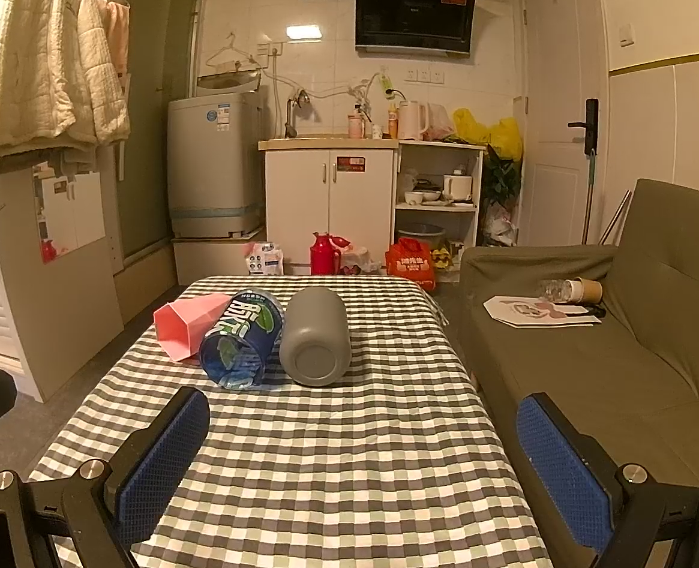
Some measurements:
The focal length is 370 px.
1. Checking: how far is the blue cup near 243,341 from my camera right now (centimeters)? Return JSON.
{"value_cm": 32.3}
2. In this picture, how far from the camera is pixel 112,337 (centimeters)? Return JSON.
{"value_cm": 141.2}
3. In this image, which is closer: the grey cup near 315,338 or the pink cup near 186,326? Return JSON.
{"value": "grey cup"}
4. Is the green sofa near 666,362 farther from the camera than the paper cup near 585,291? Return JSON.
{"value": false}
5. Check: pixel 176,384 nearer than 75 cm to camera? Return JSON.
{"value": true}
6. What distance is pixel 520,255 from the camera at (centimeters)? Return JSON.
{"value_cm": 109.3}
